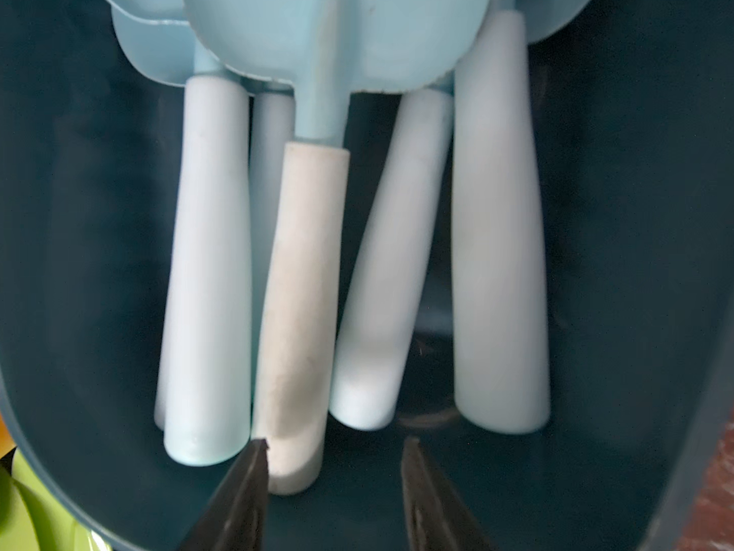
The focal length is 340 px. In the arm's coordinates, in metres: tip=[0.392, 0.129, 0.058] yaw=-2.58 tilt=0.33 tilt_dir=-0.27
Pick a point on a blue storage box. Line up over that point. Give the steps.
Blue storage box: pixel (15, 268)
Going straight down, the gripper lands at: (347, 416)
Error right in the image ≈ -0.091 m
Error up in the image ≈ 0.047 m
Image right, in the arm's axes = (cos(yaw), sin(yaw)) = (cos(-2.58), sin(-2.58)) = (-0.846, -0.533)
Image up, in the arm's axes = (-sin(yaw), cos(yaw)) = (0.533, -0.846)
Move = error right × image right + error up × image up = -0.091 × (-0.846, -0.533) + 0.047 × (0.533, -0.846) = (0.102, 0.009) m
Goal = tip + move = (0.392, 0.129) + (0.102, 0.009) = (0.494, 0.138) m
Length of the move = √(0.102² + 0.009²) = 0.102 m
Lined up before moving (within 0.02 m)? 0.102 ≥ 0.02, so no
